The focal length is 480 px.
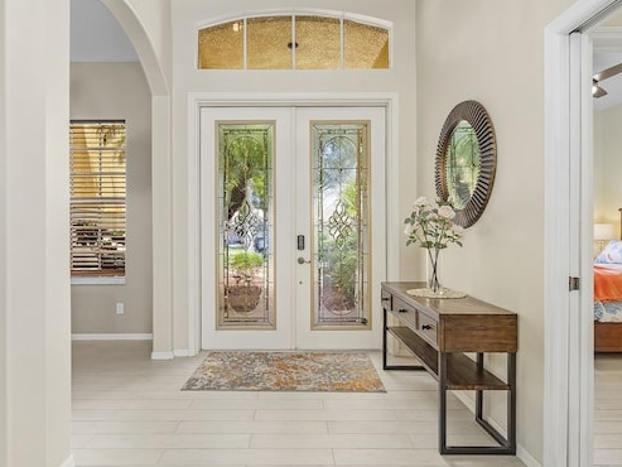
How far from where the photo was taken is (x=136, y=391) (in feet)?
11.3

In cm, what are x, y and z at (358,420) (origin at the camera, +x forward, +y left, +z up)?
(295, -29, -115)

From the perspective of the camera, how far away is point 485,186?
9.57ft

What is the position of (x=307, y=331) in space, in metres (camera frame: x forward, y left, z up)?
(4.63, 0.04, -0.94)

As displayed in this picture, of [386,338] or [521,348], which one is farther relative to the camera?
[386,338]

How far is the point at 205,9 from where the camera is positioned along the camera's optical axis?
14.6 feet

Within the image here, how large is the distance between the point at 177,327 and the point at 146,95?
8.20 ft

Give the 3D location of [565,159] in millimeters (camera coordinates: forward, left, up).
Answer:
(2173, -1133, 329)

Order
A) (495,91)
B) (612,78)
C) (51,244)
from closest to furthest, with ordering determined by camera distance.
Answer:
(51,244) → (495,91) → (612,78)

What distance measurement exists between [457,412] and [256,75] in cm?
330

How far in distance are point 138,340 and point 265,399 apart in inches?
92.6

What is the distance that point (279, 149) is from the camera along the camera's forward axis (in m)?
4.58

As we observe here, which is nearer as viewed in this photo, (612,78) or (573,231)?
(573,231)

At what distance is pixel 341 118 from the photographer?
15.0ft

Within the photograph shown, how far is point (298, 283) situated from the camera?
4.61 m

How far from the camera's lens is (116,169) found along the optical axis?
16.8 feet

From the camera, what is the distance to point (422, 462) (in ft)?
7.99

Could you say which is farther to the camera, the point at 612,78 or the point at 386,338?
the point at 612,78

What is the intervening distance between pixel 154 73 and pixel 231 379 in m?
2.66

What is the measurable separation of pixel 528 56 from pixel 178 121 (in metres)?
3.06

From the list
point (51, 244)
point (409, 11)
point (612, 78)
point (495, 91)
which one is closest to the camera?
point (51, 244)

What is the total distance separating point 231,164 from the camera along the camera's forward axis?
15.0 feet

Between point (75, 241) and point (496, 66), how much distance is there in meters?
4.46
